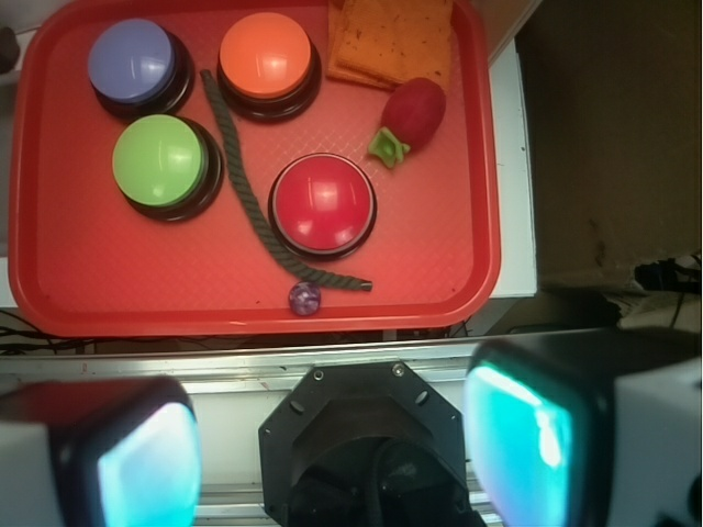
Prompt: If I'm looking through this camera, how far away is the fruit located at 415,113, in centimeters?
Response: Approx. 26.9 cm

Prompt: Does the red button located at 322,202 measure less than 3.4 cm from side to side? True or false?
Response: False

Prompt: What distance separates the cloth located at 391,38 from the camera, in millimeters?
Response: Approx. 297 mm

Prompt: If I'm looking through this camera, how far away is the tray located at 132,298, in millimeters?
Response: Approx. 291 mm

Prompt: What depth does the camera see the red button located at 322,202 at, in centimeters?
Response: Approx. 26.7 cm

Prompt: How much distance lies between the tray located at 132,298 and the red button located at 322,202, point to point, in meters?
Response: Approx. 0.174 m

